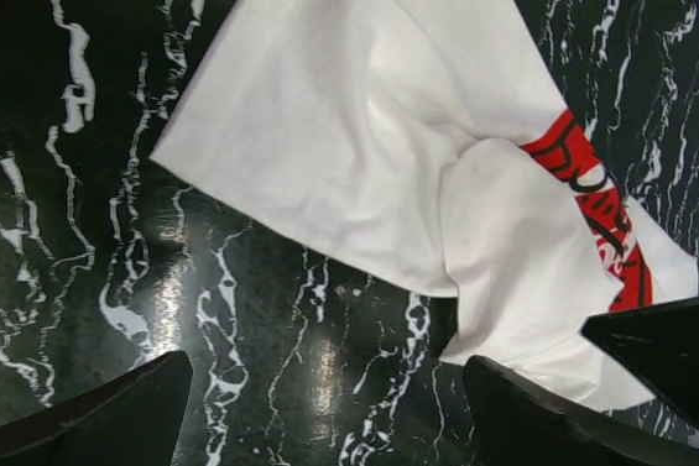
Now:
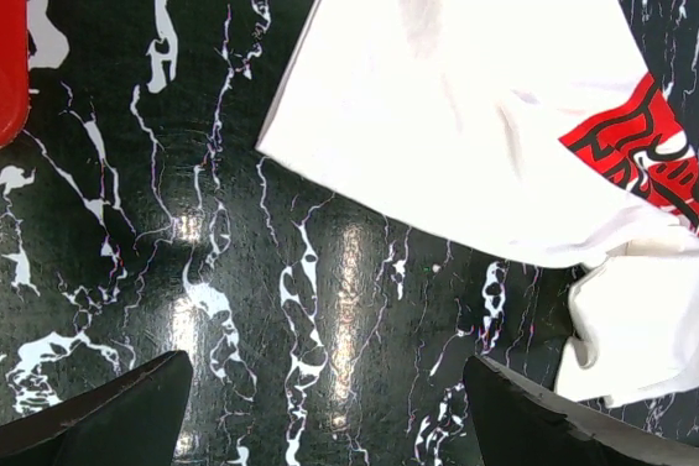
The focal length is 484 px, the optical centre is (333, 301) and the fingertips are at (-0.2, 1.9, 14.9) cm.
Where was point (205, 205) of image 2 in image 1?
[122, 235]
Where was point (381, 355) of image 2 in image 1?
[302, 374]
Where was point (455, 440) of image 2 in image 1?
[382, 455]
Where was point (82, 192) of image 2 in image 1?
[0, 222]
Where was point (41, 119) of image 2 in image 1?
out of view
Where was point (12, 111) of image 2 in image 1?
out of view
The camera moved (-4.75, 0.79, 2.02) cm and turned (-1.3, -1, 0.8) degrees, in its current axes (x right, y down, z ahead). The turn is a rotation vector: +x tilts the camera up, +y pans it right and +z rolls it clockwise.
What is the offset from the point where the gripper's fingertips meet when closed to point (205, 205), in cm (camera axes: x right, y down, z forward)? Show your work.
In image 1: (122, 235)
Lens distortion: small
Without the rotation = (122, 235) rotated by (1.3, 1, -0.8) degrees = (130, 227)
Parallax in x = 130 - 205 = -75 px
Pixels from centre = 130 - 333 = -203 px
Depth = (focal length × move right - pixels from centre × move ahead) / parallax = (484 × (-4.75) - (-203) × 2.02) / (-75) = (-2299 - (-410.06)) / (-75) = -1888.94 / (-75) = 25.2 cm
Right of the camera = (x - centre x) × depth / focal length = (205 - 333) × 25.2 / 484 = -6.7 cm
Down from the camera = (y - centre y) × depth / focal length = (205 - 301) × 25.2 / 484 = -5.0 cm
Offset = (right, down, depth) - fingertips = (-6.7, -5.0, 25.2) - (-0.2, 1.9, 14.9) = (-6.5, -6.9, 10.3) cm
If I closed now, would that point be between the fingertips? no
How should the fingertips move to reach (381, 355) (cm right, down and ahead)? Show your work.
In image 1: (302, 374)
Lens distortion: small
Without the rotation = (302, 374) rotated by (1.3, 1, -0.8) degrees = (311, 363)
Parallax in x = 311 - 381 = -70 px
Pixels from centre = 311 - 333 = -22 px
Depth = (focal length × move right - pixels from centre × move ahead) / parallax = (484 × (-4.75) - (-22) × 2.02) / (-70) = (-2299 - (-44.44)) / (-70) = -2254.56 / (-70) = 32.2 cm
Right of the camera = (x - centre x) × depth / focal length = (381 - 333) × 32.2 / 484 = 3.2 cm
Down from the camera = (y - centre y) × depth / focal length = (355 - 301) × 32.2 / 484 = 3.6 cm
Offset = (right, down, depth) - fingertips = (3.2, 3.6, 32.2) - (-0.2, 1.9, 14.9) = (3.4, 1.7, 17.3) cm
If I closed now, would that point be between the fingertips? no
